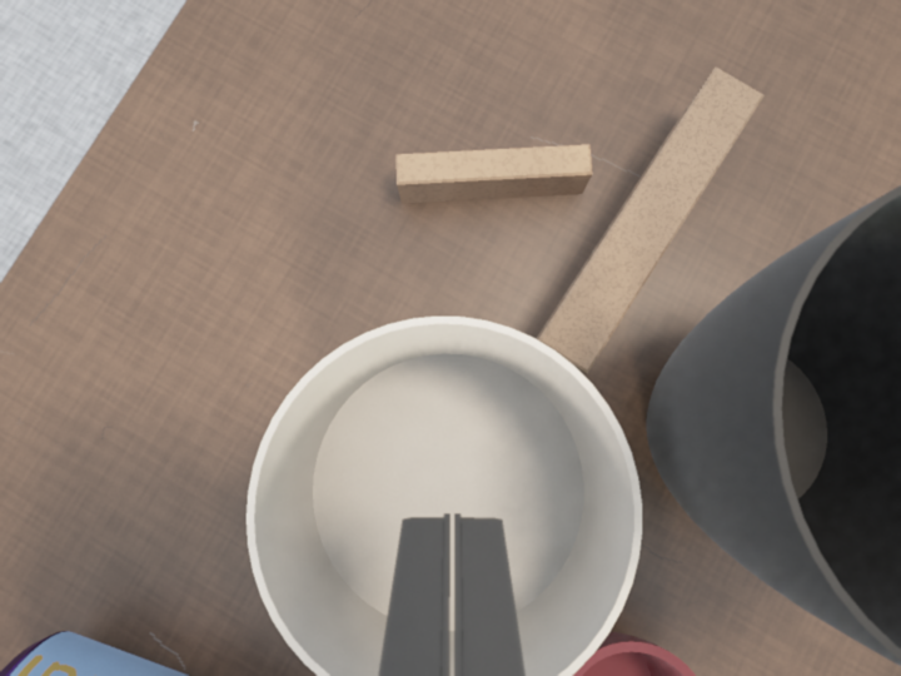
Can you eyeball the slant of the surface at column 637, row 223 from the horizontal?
0 degrees
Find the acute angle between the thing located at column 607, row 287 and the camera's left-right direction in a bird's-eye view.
57 degrees
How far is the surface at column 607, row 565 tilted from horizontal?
90 degrees
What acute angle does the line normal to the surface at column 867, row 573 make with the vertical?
82 degrees
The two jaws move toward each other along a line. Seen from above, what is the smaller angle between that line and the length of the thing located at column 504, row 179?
3 degrees
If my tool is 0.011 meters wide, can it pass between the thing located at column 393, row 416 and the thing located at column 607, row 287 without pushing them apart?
Nope
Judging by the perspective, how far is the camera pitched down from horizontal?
82 degrees
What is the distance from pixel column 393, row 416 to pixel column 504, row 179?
0.090 meters
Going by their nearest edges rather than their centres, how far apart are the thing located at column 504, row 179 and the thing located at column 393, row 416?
0.056 meters
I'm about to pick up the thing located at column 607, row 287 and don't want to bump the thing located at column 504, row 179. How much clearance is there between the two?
0.015 meters
